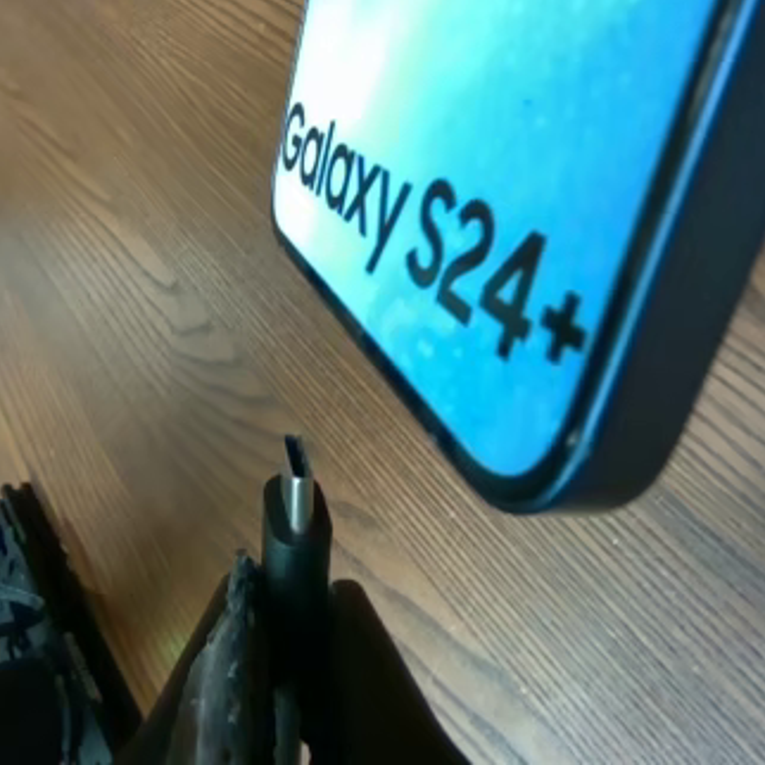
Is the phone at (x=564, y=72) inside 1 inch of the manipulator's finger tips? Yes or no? no
